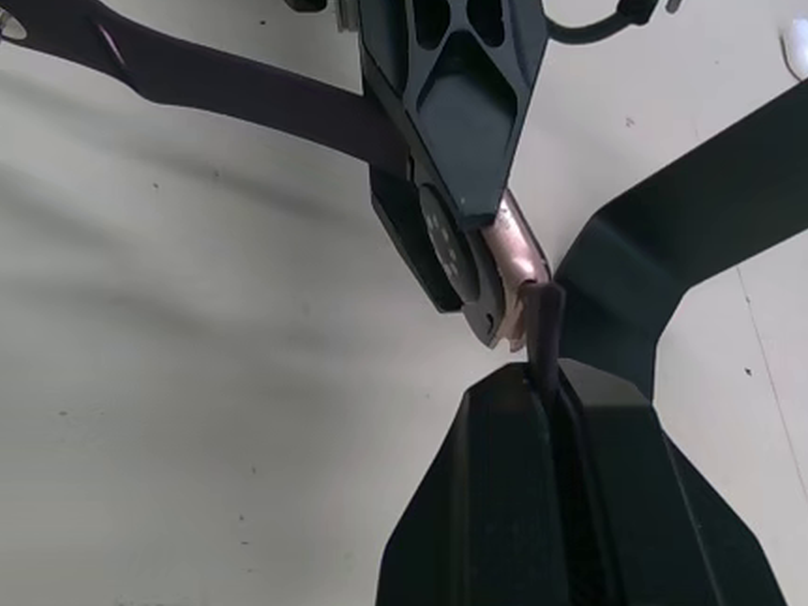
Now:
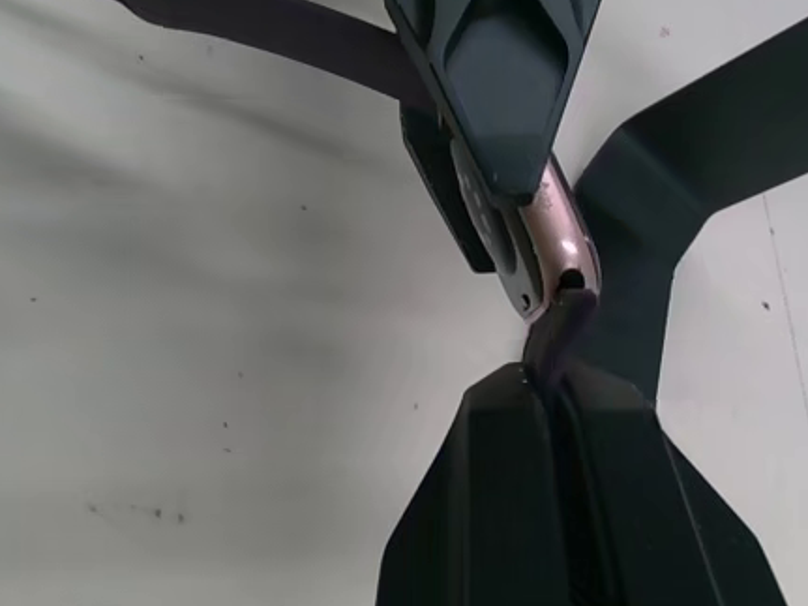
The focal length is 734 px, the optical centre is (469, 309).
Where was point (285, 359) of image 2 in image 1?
[297, 454]
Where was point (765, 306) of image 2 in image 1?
[748, 372]
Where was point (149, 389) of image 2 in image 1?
[171, 490]
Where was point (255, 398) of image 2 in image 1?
[270, 493]
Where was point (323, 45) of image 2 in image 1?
moved
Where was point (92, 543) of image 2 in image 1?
out of view
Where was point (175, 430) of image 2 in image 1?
[196, 529]
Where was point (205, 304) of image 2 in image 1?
[220, 407]
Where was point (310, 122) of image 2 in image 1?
[308, 231]
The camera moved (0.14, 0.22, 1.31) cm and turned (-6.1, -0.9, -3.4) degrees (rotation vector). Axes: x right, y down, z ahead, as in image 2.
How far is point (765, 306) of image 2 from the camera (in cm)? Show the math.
In image 1: (748, 372)
Lens distortion: small
With the camera's turn undone = (748, 372) rotated by (6.1, 0.9, 3.4) degrees = (758, 311)
Disparity in x = 758 - 765 = -7 px, too small to triangulate
Estimated depth ≈ 31.0 cm
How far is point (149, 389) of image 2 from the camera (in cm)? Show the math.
In image 1: (171, 490)
Lens distortion: small
With the camera's turn undone = (171, 490) rotated by (6.1, 0.9, 3.4) degrees = (182, 391)
Disparity in x = 182 - 149 = 33 px
Pixels from centre = 182 - 469 = -287 px
Depth = (focal length * move right - pixels from centre * move ahead) / disparity = (734 * 0.14 - (-287) * 1.31) / 33 = (102.76 - (-375.97)) / 33 = 478.73 / 33 = 14.5 cm
